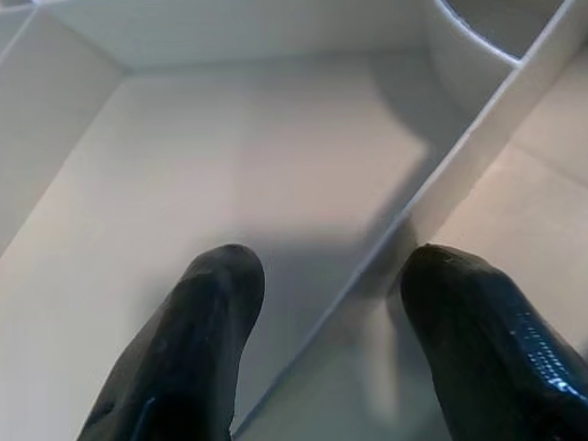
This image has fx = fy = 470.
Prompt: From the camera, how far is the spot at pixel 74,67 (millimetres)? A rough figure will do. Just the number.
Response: 159

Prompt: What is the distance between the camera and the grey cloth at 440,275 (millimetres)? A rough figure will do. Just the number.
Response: not in frame

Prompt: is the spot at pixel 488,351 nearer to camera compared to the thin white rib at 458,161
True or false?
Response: true

